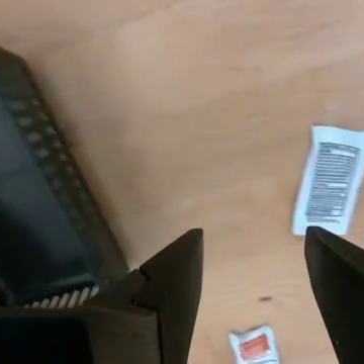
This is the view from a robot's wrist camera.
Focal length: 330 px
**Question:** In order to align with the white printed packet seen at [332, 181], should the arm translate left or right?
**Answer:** right

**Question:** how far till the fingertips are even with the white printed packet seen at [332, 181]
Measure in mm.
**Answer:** 74

